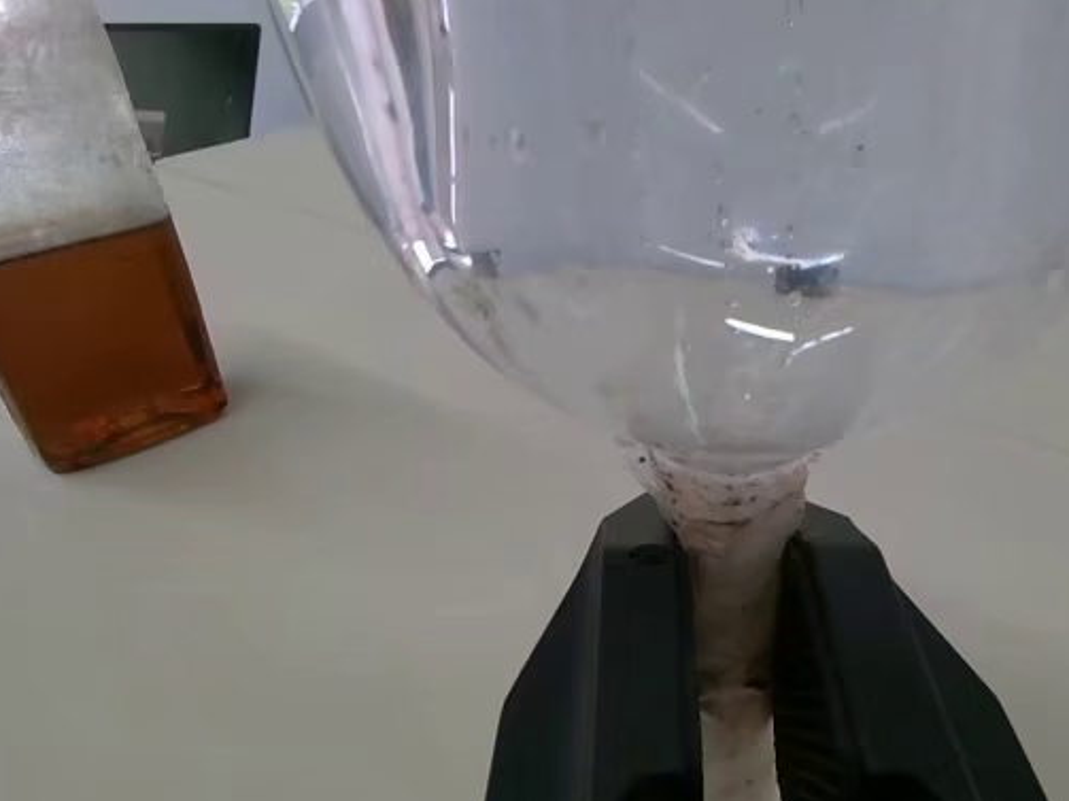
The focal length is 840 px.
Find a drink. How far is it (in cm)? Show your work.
Location: (117, 332)
Edges: (61, 247), (122, 455)
Size in the image = sqrt((122 - 61)^2 + (455 - 247)^2) = 217 px
Physical size ≈ 6.0 cm
Depth = focal length * physical size / size in the image = 840 * 6.0 / 217 = 23.2 cm
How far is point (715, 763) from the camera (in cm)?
8.6
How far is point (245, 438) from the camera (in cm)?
25.2
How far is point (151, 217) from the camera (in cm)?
23.6
